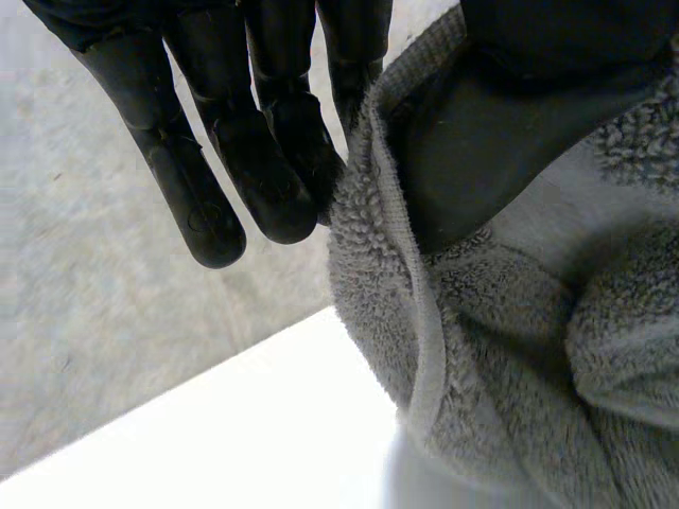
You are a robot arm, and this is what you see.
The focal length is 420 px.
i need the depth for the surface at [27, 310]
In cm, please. Depth: 49.2 centimeters.
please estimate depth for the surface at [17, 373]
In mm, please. The surface at [17, 373] sits about 491 millimeters away.
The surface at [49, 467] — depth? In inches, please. About 19.3 inches from the camera.
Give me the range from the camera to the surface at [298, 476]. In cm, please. Maybe 36.9 centimeters.
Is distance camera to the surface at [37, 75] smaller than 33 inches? yep
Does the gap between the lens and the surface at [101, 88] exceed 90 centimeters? nope
